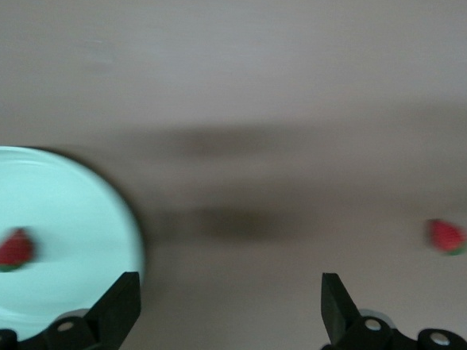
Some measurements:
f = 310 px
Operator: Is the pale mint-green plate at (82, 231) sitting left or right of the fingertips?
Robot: left
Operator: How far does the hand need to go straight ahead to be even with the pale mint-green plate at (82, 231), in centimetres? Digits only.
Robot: 11.8
